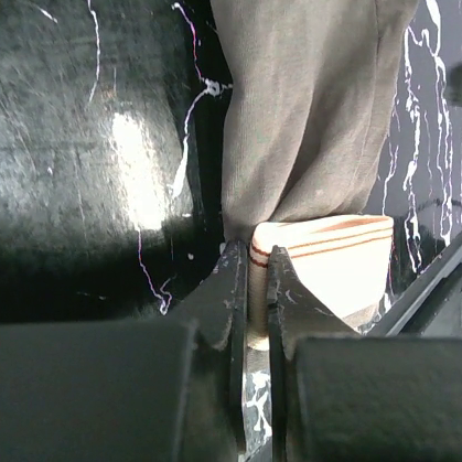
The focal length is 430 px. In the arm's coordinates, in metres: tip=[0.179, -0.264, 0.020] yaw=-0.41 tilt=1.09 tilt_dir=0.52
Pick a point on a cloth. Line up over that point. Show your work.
Cloth: at (313, 10)
Going straight down, the gripper lands at: (232, 252)
Offset right in the image: about 0.016 m
Offset up in the image: about 0.086 m
Image right, in the arm's axes = (cos(yaw), sin(yaw)) = (cos(-0.41), sin(-0.41)) = (0.917, -0.399)
Image up, in the arm's axes = (-sin(yaw), cos(yaw)) = (0.399, 0.917)
Move = offset right * image right + offset up * image up = 0.016 * (0.917, -0.399) + 0.086 * (0.399, 0.917) = (0.049, 0.072) m
Goal = tip + move = (0.179, -0.264) + (0.049, 0.072) = (0.228, -0.192) m
Length of the move = sqrt(0.049^2 + 0.072^2) = 0.087 m
Already lined up (within 0.02 m)? 0.087 >= 0.02, so no
